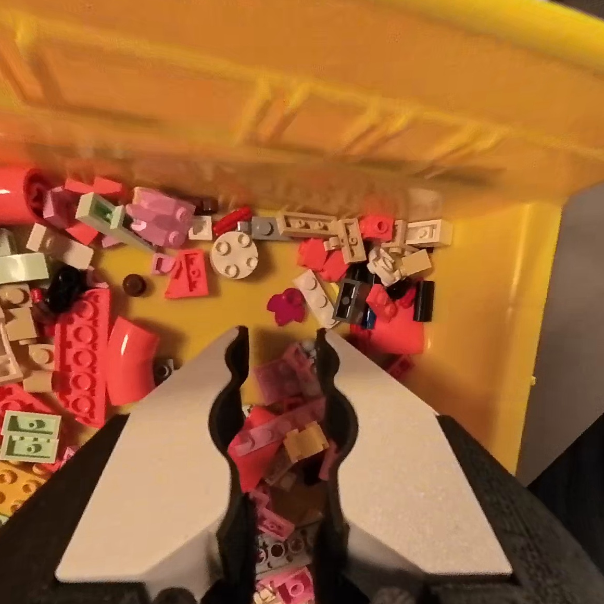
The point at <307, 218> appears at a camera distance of 16.3 cm.
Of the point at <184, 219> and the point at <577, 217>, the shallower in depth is the point at <184, 219>.
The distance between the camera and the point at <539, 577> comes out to 5.8 cm.
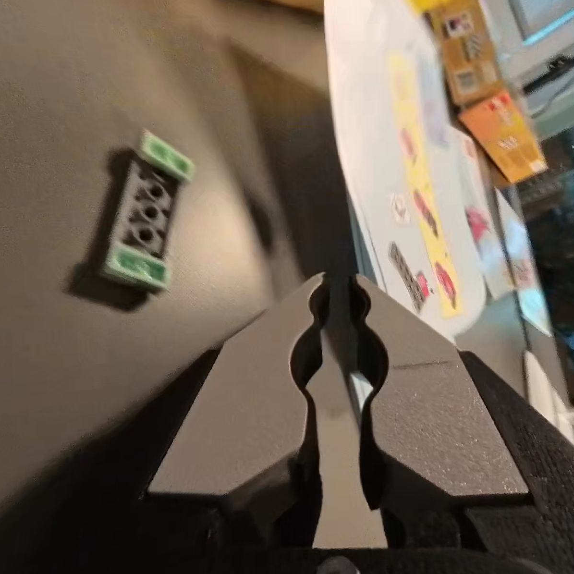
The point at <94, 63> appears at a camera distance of 13.5 cm.
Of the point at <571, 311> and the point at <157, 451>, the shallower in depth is the point at <157, 451>.
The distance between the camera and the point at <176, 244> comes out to 13.3 cm.
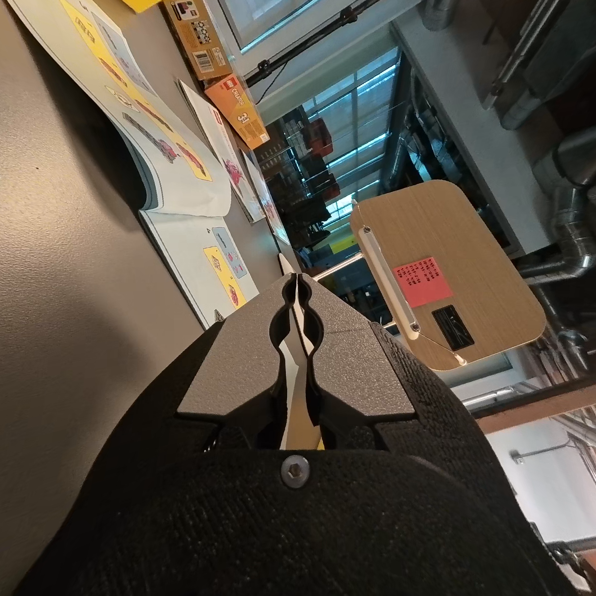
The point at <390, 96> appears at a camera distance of 438.0 cm.
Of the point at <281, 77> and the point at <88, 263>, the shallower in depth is the point at <88, 263>.
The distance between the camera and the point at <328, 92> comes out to 380.3 cm.
